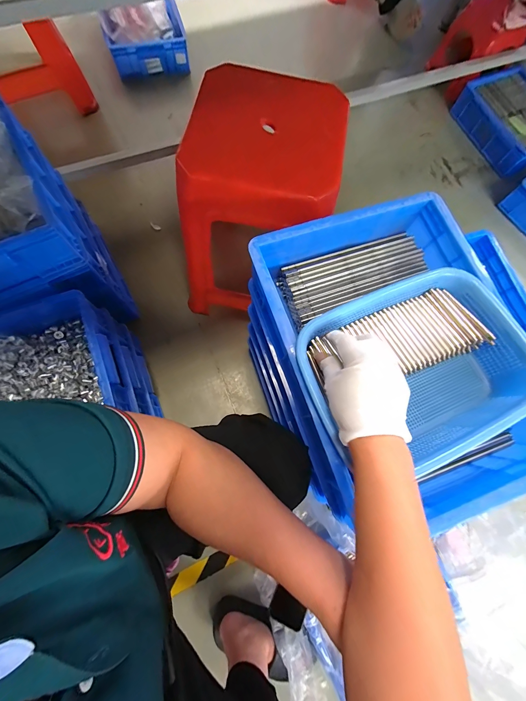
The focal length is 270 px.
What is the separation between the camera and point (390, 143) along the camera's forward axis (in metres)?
1.109

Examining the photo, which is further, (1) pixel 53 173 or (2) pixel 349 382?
(1) pixel 53 173

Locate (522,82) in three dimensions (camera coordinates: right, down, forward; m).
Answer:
(1.049, -1.084, 1.092)

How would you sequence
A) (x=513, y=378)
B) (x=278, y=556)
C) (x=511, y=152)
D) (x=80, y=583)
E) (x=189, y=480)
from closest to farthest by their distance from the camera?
(x=80, y=583) < (x=278, y=556) < (x=189, y=480) < (x=513, y=378) < (x=511, y=152)

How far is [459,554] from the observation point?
656 mm

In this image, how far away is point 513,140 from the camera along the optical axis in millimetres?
1056

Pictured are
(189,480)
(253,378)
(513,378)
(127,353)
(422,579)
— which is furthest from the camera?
(253,378)

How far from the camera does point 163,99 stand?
3.808 feet

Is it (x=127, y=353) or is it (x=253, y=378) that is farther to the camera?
(x=253, y=378)

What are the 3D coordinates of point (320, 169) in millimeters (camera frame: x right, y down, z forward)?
(105, -333, 498)

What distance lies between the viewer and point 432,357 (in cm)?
37.4

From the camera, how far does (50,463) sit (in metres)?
0.179

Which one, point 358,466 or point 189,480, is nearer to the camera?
point 358,466

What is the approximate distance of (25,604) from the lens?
5.69 inches

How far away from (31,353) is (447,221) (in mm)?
791

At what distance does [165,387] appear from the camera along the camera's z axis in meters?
0.825

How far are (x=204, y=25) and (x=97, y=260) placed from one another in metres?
1.251

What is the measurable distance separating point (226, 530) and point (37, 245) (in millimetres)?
552

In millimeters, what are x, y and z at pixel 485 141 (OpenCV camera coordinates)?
(914, -859, 1110)

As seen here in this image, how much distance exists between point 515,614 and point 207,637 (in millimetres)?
968

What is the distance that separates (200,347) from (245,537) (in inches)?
25.62

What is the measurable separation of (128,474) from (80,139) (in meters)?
1.357

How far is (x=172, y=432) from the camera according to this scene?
0.296 m
